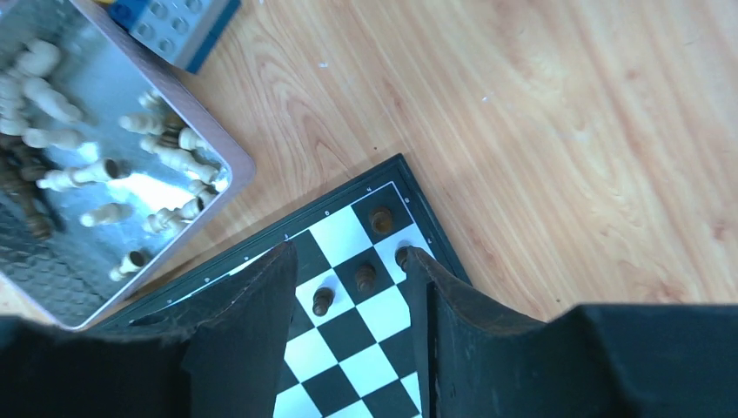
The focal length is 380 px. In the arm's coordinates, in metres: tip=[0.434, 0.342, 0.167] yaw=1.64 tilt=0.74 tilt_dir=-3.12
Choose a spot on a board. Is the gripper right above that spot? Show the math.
Board: at (349, 376)
Going straight down, the gripper lands at: (350, 207)
Gap right in the image ~ -0.002 m
Gap up in the image ~ -0.137 m
Image right, in the arm's axes = (cos(yaw), sin(yaw)) = (cos(1.64), sin(1.64)) = (-0.069, 0.998)
Image up, in the arm's axes = (-sin(yaw), cos(yaw)) = (-0.998, -0.069)
Move = gap right * image right + gap up * image up = -0.002 * (-0.069, 0.998) + (-0.137) * (-0.998, -0.069) = (0.137, 0.007) m
Goal = tip + move = (0.434, 0.342) + (0.137, 0.007) = (0.571, 0.349) m
Length of the move = sqrt(0.137**2 + 0.007**2) = 0.137 m
Lined up (within 0.02 m)? 0.137 >= 0.02, so no
